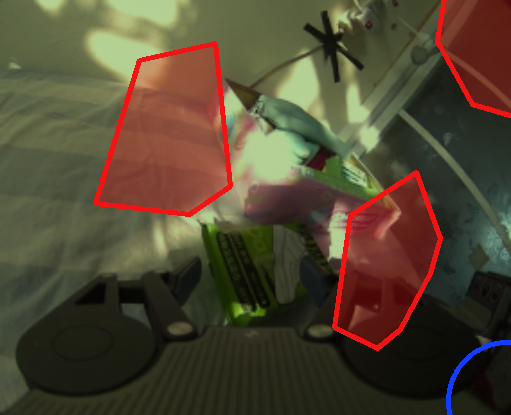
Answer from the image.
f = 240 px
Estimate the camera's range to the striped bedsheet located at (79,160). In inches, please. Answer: 7.1
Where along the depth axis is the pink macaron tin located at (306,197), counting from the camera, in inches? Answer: 9.5
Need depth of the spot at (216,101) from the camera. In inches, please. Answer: 15.5
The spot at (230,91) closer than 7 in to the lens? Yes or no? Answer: No.
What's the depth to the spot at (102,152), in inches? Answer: 8.0
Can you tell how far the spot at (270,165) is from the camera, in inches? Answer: 9.1
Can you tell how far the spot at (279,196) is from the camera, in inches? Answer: 9.2
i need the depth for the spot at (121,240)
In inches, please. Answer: 6.2
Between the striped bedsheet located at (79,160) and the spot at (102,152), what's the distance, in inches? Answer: 1.1
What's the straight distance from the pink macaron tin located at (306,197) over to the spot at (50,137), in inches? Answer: 10.9
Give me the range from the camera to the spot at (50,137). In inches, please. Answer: 6.7
